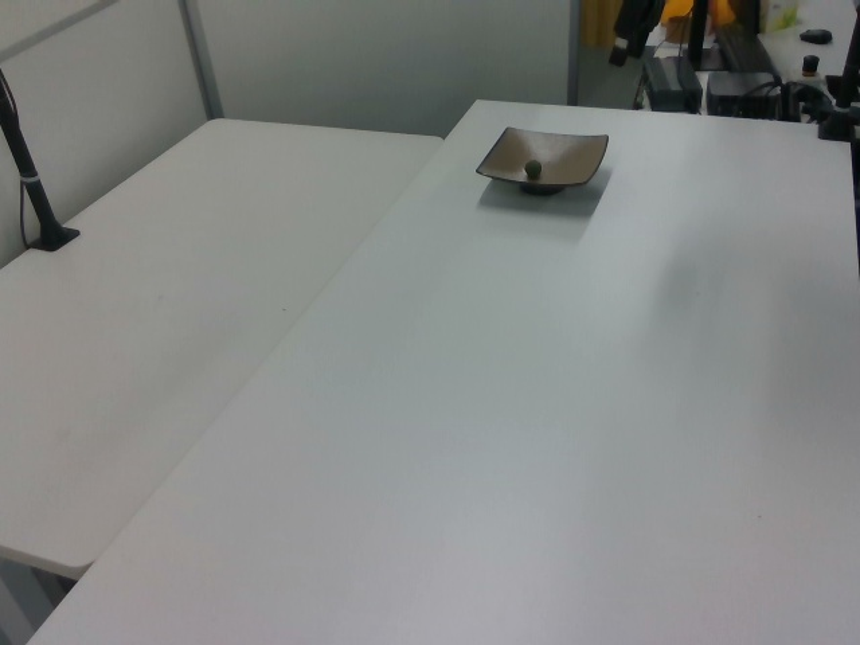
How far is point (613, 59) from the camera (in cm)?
113.9
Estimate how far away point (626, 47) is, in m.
1.130
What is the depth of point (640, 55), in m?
1.215
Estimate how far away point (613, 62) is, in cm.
114.7
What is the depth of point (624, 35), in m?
1.105
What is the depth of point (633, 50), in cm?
121.7
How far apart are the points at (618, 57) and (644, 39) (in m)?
0.099
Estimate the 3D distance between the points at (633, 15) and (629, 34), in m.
0.024
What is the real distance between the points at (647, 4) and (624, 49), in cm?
6.3
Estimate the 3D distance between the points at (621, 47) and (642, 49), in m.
0.101
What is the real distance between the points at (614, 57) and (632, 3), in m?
0.075
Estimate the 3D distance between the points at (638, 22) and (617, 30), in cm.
3.8
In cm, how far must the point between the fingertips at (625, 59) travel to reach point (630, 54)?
4.3
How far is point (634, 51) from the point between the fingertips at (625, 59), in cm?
4.4
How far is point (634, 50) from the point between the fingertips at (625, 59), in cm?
4.4
